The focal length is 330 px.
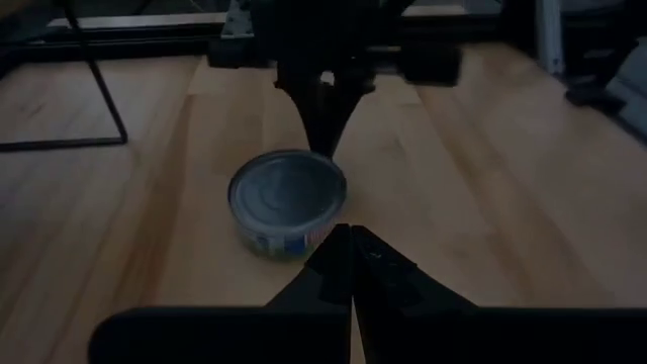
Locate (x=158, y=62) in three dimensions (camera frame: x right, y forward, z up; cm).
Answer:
(-23.6, 45.7, 17.3)

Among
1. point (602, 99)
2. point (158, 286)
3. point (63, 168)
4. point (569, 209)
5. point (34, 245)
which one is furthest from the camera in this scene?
point (602, 99)

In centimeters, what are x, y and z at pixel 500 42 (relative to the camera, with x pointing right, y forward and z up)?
(27.9, 51.7, 22.6)

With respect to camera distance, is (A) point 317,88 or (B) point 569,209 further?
(B) point 569,209

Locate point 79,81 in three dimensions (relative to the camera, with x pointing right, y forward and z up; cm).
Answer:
(-31.6, 41.6, 13.3)

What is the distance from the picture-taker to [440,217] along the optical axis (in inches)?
10.30

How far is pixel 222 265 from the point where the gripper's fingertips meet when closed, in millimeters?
151

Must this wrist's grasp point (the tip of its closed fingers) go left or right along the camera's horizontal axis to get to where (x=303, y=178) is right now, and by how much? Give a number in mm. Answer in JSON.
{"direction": "left", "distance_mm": 25}

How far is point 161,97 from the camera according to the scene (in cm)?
38.8

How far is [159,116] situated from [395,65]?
273 mm

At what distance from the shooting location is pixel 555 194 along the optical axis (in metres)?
0.28

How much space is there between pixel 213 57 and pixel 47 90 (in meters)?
0.30

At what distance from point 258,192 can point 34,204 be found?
20.1 centimetres

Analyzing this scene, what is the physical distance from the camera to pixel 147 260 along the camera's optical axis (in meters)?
0.23

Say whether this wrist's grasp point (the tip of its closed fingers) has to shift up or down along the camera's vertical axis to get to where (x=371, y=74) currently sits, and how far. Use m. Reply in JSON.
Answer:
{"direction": "up", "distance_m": 0.098}

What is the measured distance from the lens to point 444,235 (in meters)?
0.25

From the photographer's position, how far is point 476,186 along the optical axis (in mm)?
287

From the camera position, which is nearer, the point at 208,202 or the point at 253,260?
the point at 253,260

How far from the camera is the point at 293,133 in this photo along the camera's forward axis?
34.0cm

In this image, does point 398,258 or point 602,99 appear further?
point 602,99

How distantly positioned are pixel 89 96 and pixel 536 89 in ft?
1.81

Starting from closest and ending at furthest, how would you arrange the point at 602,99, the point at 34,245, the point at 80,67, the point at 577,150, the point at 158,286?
the point at 158,286 → the point at 34,245 → the point at 577,150 → the point at 602,99 → the point at 80,67

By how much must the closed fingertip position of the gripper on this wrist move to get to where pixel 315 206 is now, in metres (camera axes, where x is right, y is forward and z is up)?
(-0.017, 0.103, 0.005)

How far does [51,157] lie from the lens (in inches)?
12.20

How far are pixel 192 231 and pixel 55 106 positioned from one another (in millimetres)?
273

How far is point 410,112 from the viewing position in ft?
1.21

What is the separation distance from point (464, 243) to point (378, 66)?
5.66 inches
